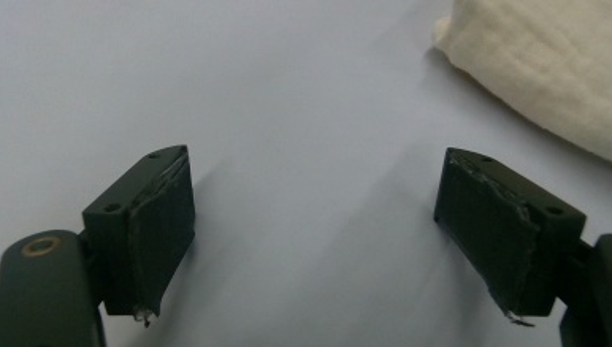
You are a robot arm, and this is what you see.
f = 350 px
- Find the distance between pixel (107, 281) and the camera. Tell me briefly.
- Looks like 6.4 centimeters.
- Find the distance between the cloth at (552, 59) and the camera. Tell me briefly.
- Looks like 12.8 centimeters.
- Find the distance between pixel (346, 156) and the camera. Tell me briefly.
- Looks like 11.5 centimeters.
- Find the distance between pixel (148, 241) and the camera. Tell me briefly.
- Looks like 6.8 centimeters.
